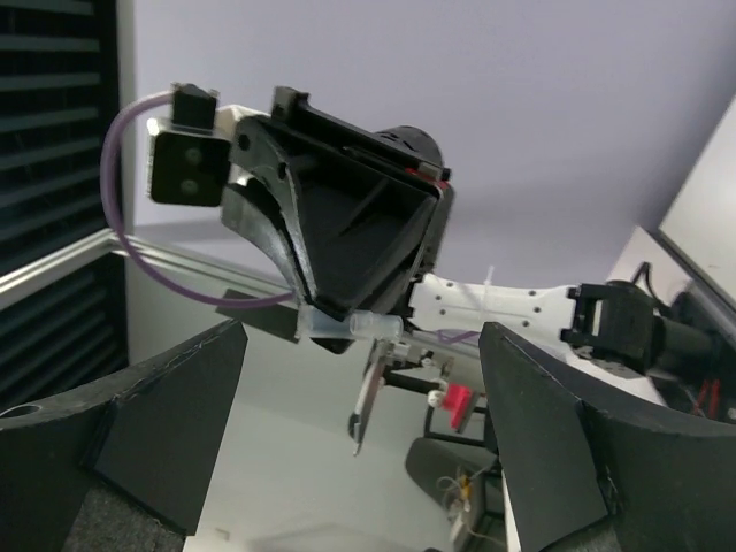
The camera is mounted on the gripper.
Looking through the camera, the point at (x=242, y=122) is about 8.1 in away.
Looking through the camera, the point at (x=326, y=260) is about 5.9 in away.
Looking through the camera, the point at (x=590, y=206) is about 27.8 in away.
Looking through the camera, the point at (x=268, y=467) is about 106.6 in away.
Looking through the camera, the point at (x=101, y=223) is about 110.2 in away.
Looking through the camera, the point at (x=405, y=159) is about 8.0 in away.
